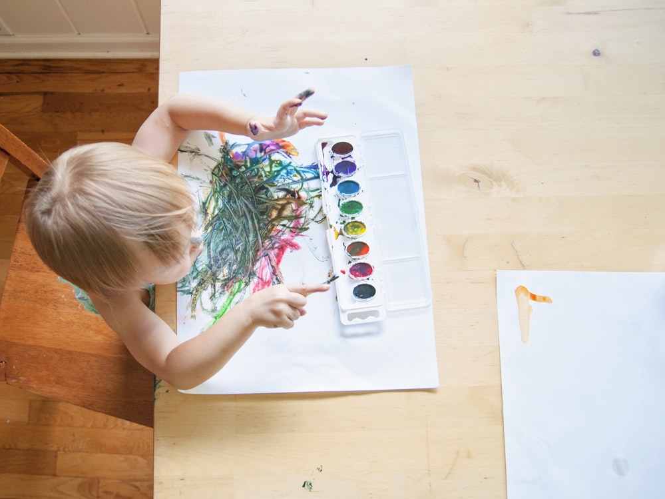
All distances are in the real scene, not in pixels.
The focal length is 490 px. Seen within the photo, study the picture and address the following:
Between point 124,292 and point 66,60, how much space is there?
99 centimetres

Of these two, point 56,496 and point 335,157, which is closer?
point 335,157

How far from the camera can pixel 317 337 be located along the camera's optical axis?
2.13 ft

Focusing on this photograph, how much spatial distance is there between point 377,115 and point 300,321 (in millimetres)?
312

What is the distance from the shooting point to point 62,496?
111cm

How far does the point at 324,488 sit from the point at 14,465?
91 centimetres

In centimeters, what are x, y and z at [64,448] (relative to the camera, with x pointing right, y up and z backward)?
(-62, -46, -113)

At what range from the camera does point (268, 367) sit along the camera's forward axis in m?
0.64

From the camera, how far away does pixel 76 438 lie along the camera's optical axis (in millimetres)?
1131

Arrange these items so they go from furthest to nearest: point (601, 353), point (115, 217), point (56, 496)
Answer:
point (56, 496), point (601, 353), point (115, 217)

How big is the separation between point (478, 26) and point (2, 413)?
1.30m

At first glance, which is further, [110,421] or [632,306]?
[110,421]

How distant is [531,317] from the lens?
658mm

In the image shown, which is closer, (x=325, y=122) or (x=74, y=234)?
(x=74, y=234)

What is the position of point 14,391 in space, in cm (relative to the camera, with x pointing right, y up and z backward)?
(-75, -33, -115)

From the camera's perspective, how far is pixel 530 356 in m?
0.65

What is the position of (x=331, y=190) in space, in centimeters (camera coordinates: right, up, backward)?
(0, 8, -69)

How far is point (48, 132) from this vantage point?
1.26m

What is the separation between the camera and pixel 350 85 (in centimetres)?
71

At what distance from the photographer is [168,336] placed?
629 mm

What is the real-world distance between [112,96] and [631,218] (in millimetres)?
1203

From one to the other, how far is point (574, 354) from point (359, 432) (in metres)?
0.30

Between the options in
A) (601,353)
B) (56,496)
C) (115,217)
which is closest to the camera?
(115,217)
